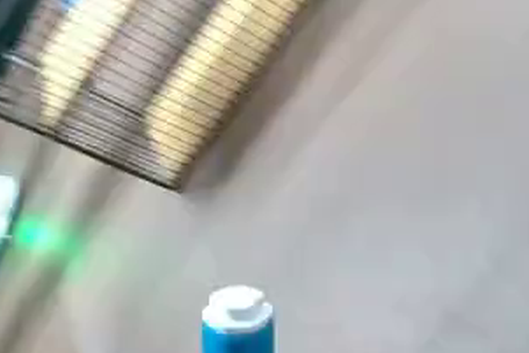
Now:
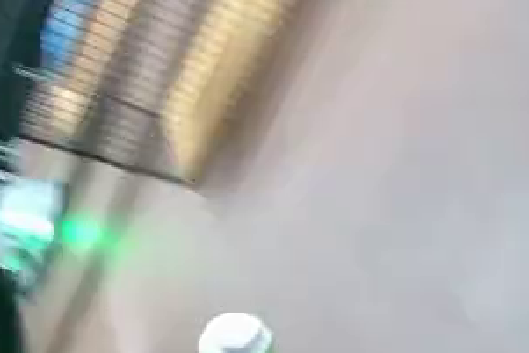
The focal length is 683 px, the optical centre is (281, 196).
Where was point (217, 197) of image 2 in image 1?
[200, 202]
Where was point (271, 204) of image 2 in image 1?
[265, 210]
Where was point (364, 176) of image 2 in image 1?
[374, 185]
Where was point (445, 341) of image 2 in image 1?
out of view
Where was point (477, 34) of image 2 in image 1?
[505, 51]
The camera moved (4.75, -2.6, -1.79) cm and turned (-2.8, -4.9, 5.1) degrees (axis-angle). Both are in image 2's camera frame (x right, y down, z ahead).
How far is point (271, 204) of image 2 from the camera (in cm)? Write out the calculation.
Match in image 1: (265, 210)
Lens distortion: small
Corrected for the turn = (265, 210) rotated by (2.8, 4.9, -5.1) degrees = (323, 175)
Shift in x = 323 - 271 = 52 px
Pixels from centre = 323 - 281 = 42 px
Depth = (focal length · move right - pixels from centre · move ahead) / shift = (683 · 4.75 - 42 · (-1.79)) / 52 = (3244.25 - (-75.18)) / 52 = 3319.43 / 52 = 63.8 cm
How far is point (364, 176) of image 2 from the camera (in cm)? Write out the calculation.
Match in image 1: (374, 185)
Lens distortion: small
Corrected for the turn = (374, 185) rotated by (2.8, 4.9, -5.1) degrees = (432, 140)
Shift in x = 432 - 364 = 68 px
Pixels from centre = 432 - 281 = 151 px
Depth = (focal length · move right - pixels from centre · move ahead) / shift = (683 · 4.75 - 151 · (-1.79)) / 68 = (3244.25 - (-270.29)) / 68 = 3514.54 / 68 = 51.7 cm
